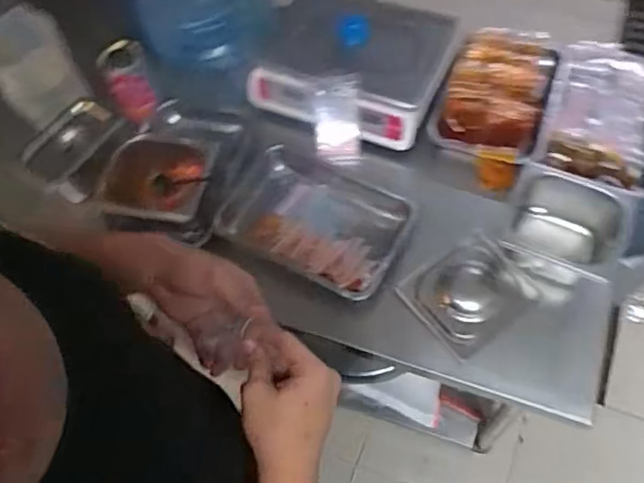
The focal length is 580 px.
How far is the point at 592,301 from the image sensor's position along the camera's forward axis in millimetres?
875

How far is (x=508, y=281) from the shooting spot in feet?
2.97

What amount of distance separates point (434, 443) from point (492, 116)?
1017mm

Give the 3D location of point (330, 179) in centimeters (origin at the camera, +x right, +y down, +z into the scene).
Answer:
(1.5, -10.9, 101.7)

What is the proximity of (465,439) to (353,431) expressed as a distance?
347mm

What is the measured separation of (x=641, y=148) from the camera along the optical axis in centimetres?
95.6

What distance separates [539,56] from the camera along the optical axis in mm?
1079

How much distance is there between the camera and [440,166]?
40.67 inches

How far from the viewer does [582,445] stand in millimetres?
1511

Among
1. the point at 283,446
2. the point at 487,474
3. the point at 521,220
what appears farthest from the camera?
the point at 487,474

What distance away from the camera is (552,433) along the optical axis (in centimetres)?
154.6

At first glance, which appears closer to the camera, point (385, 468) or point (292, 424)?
point (292, 424)

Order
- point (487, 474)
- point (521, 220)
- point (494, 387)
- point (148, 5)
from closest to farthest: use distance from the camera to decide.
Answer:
point (494, 387) < point (521, 220) < point (148, 5) < point (487, 474)

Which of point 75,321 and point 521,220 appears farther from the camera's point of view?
point 521,220

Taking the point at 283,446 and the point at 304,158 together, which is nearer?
the point at 283,446

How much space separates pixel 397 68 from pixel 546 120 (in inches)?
11.15

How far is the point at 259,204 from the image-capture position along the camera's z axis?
1.03m

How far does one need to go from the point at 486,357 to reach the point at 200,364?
0.46m

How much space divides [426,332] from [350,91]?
43.0 centimetres

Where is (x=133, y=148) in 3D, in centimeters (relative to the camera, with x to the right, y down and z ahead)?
(-32.7, -16.2, 102.2)

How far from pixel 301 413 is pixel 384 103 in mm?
637

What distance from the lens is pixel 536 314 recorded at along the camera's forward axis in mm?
882

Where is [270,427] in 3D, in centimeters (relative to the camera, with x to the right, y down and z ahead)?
(-4.4, 16.0, 50.0)
